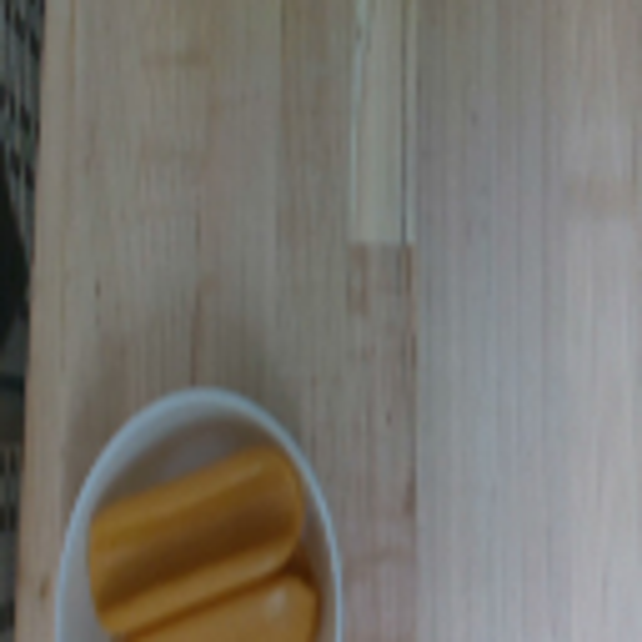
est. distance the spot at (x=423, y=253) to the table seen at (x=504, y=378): 6 cm
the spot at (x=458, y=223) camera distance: 29 cm
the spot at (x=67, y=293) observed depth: 30 cm
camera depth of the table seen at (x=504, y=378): 28 cm
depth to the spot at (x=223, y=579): 26 cm
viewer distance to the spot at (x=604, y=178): 29 cm
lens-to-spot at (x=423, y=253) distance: 29 cm
